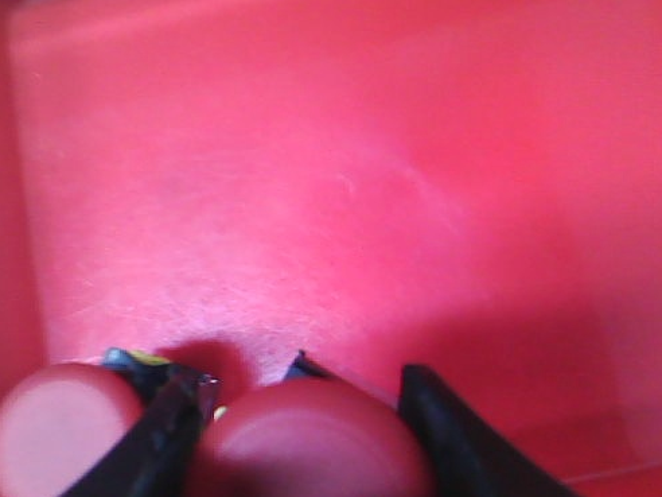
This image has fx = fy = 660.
Question: Determine the distance from point (306, 16) to point (654, 346). (in inches)
Answer: 6.6

Question: Along the viewing direction, how far away is point (538, 317) (inches)?
Answer: 8.9

Question: Need depth of point (218, 274) from the camera. (in inches)
Answer: 9.3

